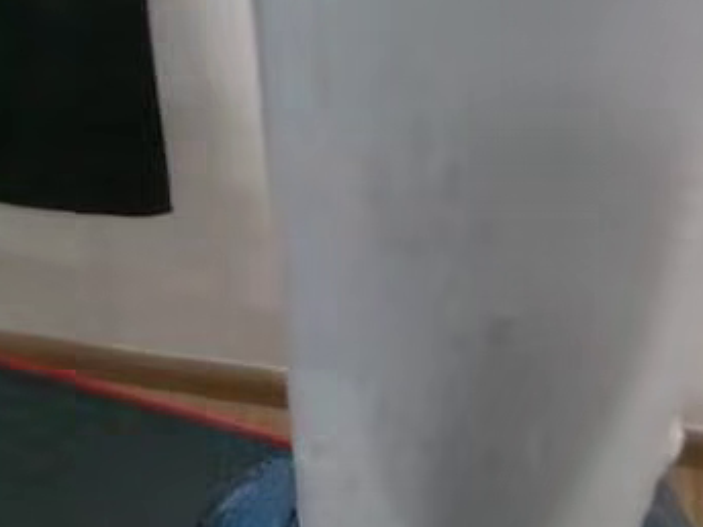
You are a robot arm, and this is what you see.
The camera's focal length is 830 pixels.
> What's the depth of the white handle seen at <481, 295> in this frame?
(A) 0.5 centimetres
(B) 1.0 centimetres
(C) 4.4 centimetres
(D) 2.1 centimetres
C
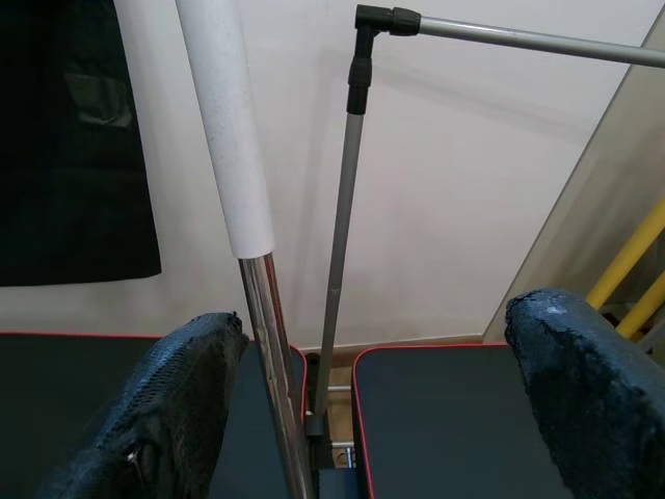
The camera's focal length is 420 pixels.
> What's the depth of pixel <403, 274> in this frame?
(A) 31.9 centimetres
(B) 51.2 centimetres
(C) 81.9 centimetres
C
